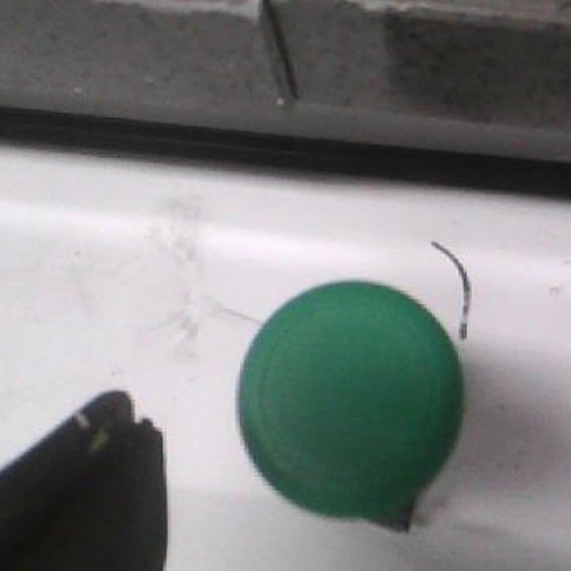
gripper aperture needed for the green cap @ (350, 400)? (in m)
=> Maybe 0.038 m.
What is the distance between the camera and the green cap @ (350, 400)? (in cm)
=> The green cap @ (350, 400) sits about 13.7 cm away.
